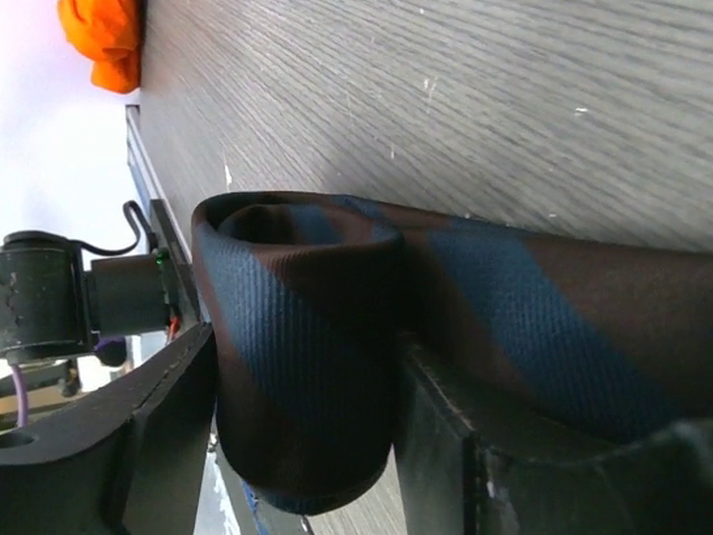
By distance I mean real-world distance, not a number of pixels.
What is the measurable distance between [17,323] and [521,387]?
355 mm

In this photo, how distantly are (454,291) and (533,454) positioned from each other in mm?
57

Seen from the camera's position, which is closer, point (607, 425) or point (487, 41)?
point (607, 425)

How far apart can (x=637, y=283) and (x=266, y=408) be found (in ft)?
0.234

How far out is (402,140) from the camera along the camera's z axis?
0.148 metres

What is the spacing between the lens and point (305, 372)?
0.368 ft

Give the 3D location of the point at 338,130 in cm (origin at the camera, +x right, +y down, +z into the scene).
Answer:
(-0.6, -4.3, 17.8)

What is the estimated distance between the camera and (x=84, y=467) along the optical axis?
0.061 meters

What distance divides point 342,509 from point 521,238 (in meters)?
0.145

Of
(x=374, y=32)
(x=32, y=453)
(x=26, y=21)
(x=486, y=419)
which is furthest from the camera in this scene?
(x=26, y=21)

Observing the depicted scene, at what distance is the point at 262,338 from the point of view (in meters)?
0.111

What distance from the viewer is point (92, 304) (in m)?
0.396

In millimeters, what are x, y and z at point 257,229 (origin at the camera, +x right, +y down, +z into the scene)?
(-26, -10, 148)

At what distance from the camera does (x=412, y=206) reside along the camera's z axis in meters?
0.147

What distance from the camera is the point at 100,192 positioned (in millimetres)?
685

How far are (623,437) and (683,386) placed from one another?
14mm

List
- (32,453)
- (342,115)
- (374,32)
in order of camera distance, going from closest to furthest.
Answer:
(32,453) < (374,32) < (342,115)

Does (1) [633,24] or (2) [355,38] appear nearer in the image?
(1) [633,24]

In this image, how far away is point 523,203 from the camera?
0.370ft

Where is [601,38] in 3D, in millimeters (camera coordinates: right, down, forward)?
(39, -37, 94)

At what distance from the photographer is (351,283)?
0.368 feet

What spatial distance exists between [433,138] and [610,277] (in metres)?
0.060
